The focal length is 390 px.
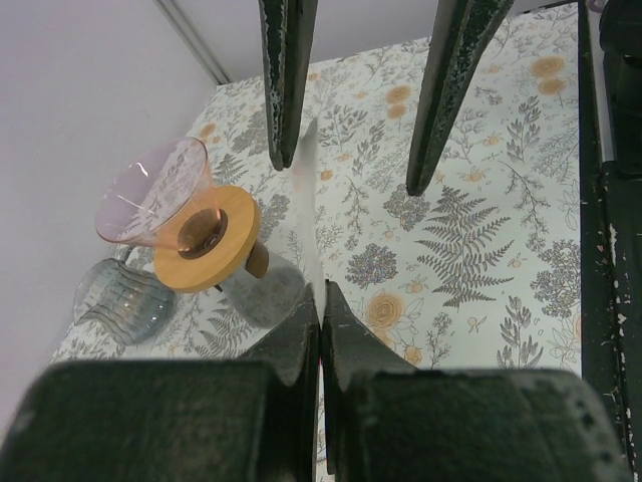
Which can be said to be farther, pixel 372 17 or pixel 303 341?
pixel 372 17

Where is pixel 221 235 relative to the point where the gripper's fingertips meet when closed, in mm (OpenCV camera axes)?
(-98, -26, 223)

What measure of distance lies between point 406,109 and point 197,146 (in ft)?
1.135

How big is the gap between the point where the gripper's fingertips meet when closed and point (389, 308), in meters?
0.281

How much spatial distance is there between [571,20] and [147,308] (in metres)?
0.697

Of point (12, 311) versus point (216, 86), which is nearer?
point (12, 311)

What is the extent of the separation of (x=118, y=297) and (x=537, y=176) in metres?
0.518

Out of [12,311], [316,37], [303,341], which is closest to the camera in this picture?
[303,341]

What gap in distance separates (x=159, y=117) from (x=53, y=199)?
0.270 m

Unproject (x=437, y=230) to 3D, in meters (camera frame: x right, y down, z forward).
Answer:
(0.125, -0.013, 0.444)

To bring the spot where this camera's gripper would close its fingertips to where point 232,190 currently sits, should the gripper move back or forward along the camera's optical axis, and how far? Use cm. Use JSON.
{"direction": "forward", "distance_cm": 25.5}

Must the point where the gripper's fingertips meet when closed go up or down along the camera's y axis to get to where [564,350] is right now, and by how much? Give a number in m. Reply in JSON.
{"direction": "down", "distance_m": 0.072}

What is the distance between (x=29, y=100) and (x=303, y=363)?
2.388 ft

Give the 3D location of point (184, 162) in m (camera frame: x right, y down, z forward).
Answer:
(-0.134, -0.075, 0.366)

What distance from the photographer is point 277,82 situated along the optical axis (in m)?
0.101

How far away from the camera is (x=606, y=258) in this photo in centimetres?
35.5

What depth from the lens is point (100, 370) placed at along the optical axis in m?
0.033

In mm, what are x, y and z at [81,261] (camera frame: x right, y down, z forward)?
(-416, 33, 661)

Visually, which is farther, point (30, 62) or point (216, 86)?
point (216, 86)

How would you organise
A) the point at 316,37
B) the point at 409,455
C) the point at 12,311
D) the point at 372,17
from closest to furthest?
the point at 409,455
the point at 12,311
the point at 372,17
the point at 316,37

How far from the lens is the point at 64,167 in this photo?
25.12 inches

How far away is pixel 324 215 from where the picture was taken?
532 mm

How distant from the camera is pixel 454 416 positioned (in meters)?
0.031

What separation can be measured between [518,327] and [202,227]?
0.983 ft

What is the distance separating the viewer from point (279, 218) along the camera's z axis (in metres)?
0.567

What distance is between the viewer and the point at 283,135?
10.9 centimetres

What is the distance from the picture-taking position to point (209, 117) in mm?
831
